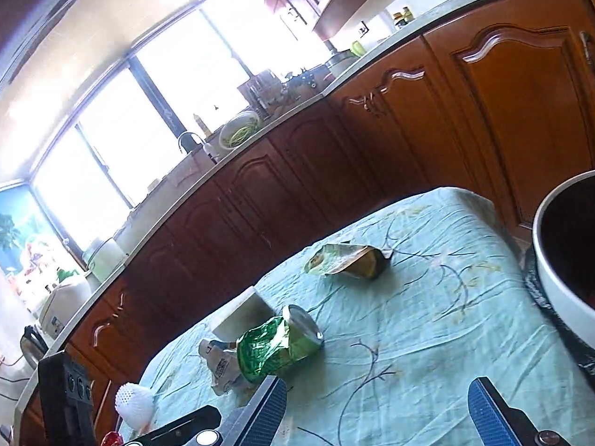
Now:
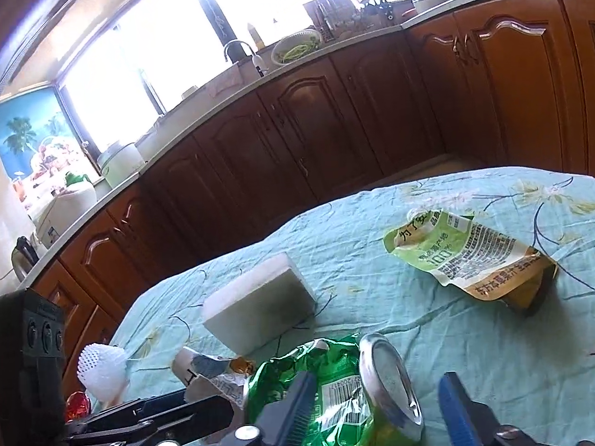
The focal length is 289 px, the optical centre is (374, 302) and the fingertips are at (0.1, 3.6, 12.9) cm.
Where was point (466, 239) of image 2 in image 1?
[338, 253]
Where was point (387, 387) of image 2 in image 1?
[297, 320]
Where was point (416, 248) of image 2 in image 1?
[319, 266]
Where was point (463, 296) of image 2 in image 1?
[343, 282]
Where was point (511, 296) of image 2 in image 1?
[358, 270]
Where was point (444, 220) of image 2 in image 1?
[329, 248]
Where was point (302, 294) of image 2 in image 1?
[266, 307]
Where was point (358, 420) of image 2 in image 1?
[285, 335]
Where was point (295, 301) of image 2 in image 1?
[262, 312]
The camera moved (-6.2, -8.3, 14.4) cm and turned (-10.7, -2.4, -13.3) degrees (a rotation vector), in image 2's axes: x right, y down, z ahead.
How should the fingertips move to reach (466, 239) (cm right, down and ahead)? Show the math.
In image 1: (338, 253)
Lens distortion: small
With the camera's turn undone = (338, 253) rotated by (10.7, 2.4, 13.3) degrees = (368, 190)
Parallax in x = 368 - 466 = -98 px
Pixels from centre = 368 - 374 = -6 px
Depth = (focal length * move right - pixels from centre * move ahead) / parallax = (289 * (-6.2) - (-6) * 14.4) / (-98) = (-1791.8 - (-86.4)) / (-98) = -1705.4 / (-98) = 17.4 cm
Right of the camera ~ 5.8 cm
Down from the camera ~ -4.0 cm
From the fingertips = (right, down, depth) - fingertips = (5.8, -4.0, 17.4) - (0.1, 3.6, 12.9) = (5.7, -7.6, 4.5) cm
Is that point where the fingertips would close? no
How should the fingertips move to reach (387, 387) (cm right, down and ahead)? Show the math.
In image 1: (297, 320)
Lens distortion: small
With the camera's turn undone = (297, 320) rotated by (10.7, 2.4, 13.3) degrees = (313, 249)
Parallax in y = 249 - 387 = -138 px
Pixels from centre = 249 - 302 = -53 px
Depth = (focal length * move down - pixels from centre * move ahead) / parallax = (289 * (-8.3) - (-53) * 14.4) / (-138) = (-2398.7 - (-763.2)) / (-138) = -1635.5 / (-138) = 11.9 cm
Right of the camera = (x - centre x) * depth / focal length = (387 - 374) * 11.9 / 289 = 0.5 cm
Down from the camera = (y - centre y) * depth / focal length = (387 - 302) * 11.9 / 289 = 3.5 cm
From the fingertips = (right, down, depth) - fingertips = (0.5, 3.5, 11.9) - (0.1, 3.6, 12.9) = (0.4, -0.1, -1.0) cm
Is that point where the fingertips would close? yes
